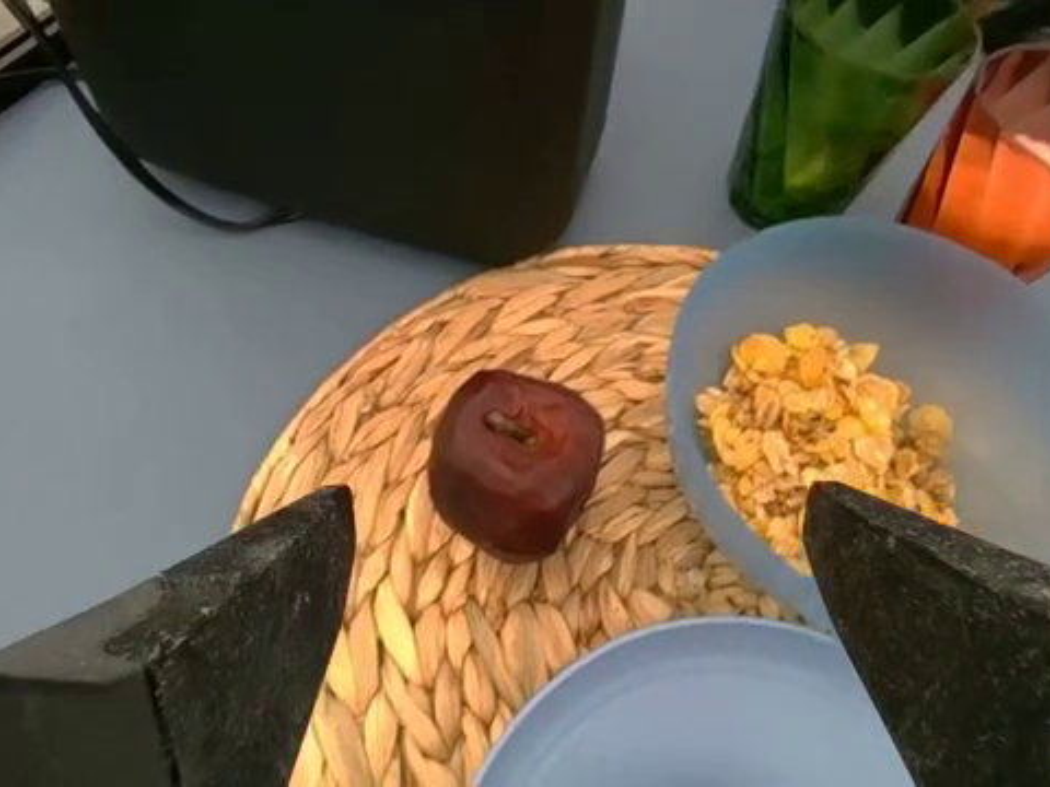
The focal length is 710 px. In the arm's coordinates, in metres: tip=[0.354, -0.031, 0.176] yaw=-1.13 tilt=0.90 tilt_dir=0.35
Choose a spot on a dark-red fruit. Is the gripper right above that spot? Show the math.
Dark-red fruit: pixel (515, 462)
Going straight down, the gripper lands at: (500, 695)
Offset right in the image ≈ -0.002 m
Offset up in the image ≈ 0.056 m
Image right, in the arm's axes = (cos(yaw), sin(yaw)) = (cos(-1.13), sin(-1.13)) = (0.427, -0.904)
Image up, in the arm's axes = (-sin(yaw), cos(yaw)) = (0.904, 0.427)
Move = offset right × image right + offset up × image up = -0.002 × (0.427, -0.904) + 0.056 × (0.904, 0.427) = (0.050, 0.026) m
New position = tip + move = (0.354, -0.031) + (0.050, 0.026) = (0.404, -0.005) m
Distance to move = √(0.050² + 0.026²) = 0.056 m
Lined up (within 0.02 m)? 0.056 ≥ 0.02, so no
